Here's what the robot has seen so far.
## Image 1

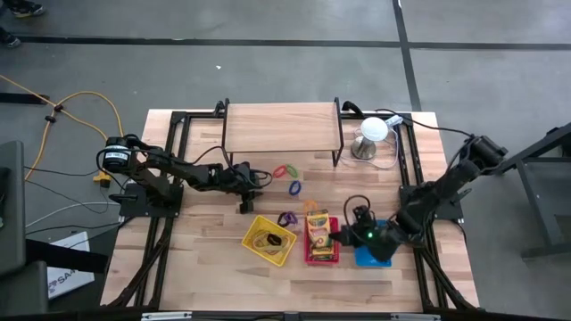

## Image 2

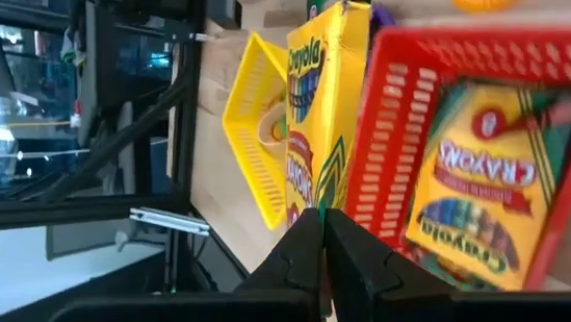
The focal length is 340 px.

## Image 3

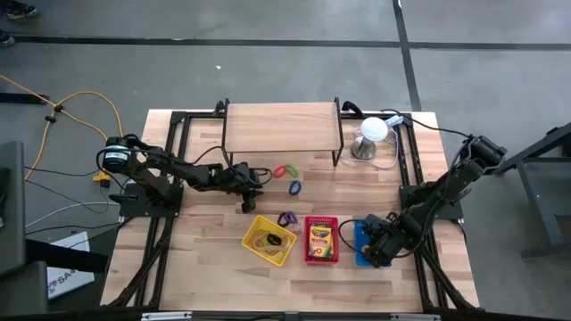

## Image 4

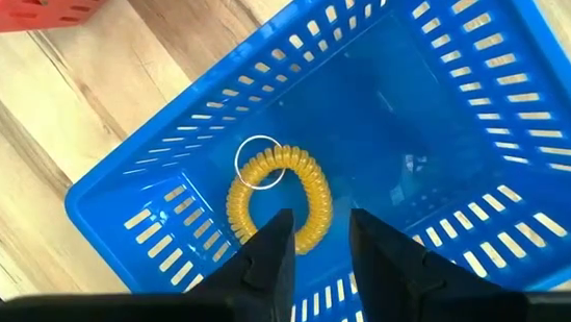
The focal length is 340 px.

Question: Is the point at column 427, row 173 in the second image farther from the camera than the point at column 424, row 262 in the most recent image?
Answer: Yes.

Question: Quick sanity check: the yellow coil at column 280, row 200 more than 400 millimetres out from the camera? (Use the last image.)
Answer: No.

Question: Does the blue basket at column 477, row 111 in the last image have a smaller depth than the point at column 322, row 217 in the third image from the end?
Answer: No.

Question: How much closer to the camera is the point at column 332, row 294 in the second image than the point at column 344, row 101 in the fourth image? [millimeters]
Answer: 58

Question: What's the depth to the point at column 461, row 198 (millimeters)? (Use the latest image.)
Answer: 149

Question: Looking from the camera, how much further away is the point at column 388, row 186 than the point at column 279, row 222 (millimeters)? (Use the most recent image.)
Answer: 64

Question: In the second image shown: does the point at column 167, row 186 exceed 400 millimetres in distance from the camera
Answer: Yes.

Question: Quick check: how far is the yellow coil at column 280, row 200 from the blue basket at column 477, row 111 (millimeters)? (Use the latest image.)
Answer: 94

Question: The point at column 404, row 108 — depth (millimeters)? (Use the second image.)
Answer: 210

